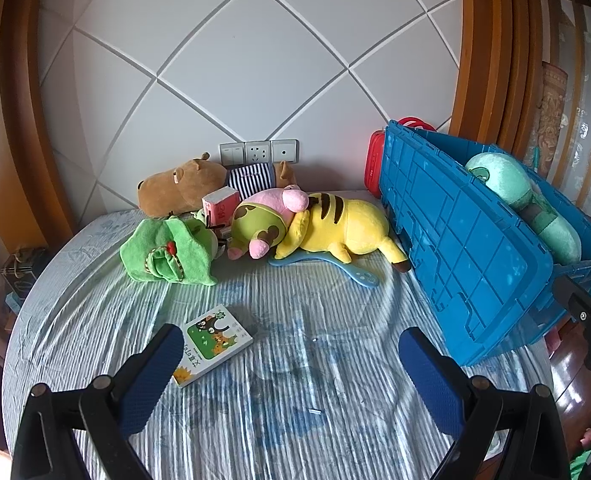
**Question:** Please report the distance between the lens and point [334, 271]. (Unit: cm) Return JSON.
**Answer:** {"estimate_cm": 58.8}

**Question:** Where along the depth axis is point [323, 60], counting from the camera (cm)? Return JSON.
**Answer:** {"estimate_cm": 66.5}

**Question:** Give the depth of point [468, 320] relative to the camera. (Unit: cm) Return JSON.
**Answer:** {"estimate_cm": 31.6}

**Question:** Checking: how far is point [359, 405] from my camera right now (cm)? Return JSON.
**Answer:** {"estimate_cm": 34.4}

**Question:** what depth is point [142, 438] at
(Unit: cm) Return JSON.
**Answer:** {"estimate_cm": 26.4}

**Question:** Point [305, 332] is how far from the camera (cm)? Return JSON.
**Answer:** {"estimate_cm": 45.6}

